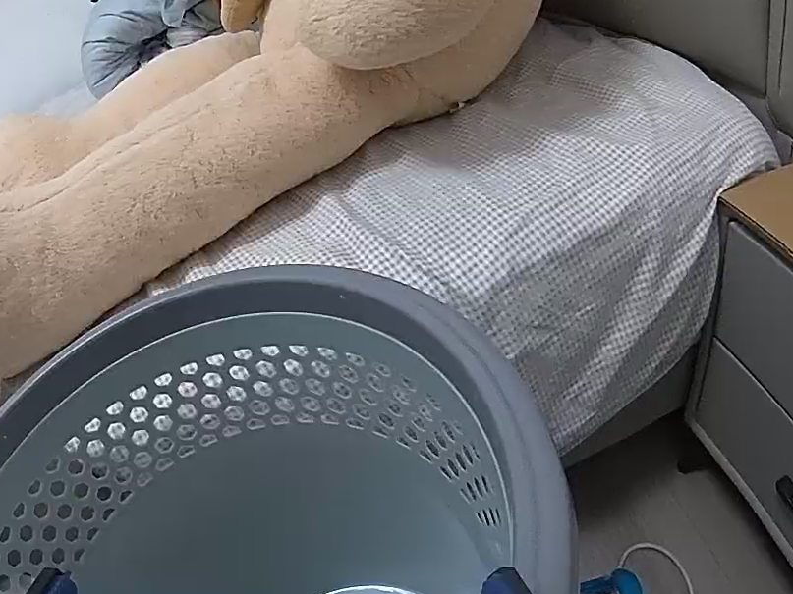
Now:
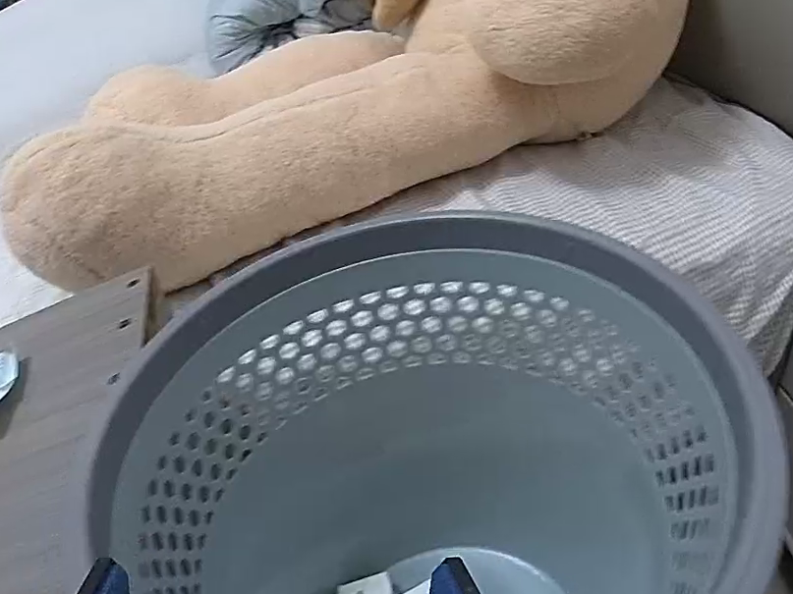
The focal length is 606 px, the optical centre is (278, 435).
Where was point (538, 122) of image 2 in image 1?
[398, 103]
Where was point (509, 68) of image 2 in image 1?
[341, 58]
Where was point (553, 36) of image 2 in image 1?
[379, 14]
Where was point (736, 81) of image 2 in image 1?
[626, 12]
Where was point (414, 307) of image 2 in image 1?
[213, 379]
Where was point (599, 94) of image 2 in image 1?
[462, 60]
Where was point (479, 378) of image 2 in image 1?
[303, 437]
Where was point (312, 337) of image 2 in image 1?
[118, 427]
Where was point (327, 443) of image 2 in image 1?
[166, 522]
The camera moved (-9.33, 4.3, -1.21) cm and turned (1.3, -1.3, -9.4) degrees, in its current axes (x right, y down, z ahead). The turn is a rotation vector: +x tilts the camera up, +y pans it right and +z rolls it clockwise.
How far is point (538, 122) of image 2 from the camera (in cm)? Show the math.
In image 1: (398, 103)
Lens distortion: too large to triangulate
Estimated depth ≈ 51.2 cm
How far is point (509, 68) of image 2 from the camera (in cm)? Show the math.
In image 1: (341, 58)
Lens distortion: too large to triangulate
Estimated depth ≈ 42.1 cm
